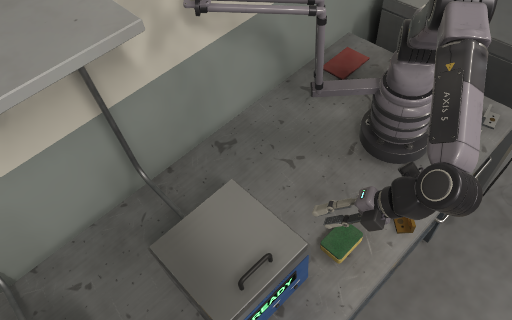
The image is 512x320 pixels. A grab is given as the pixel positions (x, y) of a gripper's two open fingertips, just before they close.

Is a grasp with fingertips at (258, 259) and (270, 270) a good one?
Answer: Yes

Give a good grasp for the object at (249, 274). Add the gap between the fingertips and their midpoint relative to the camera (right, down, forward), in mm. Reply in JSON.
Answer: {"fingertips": [[248, 262], [265, 283]], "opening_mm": 55, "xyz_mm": [1, 223, 779]}

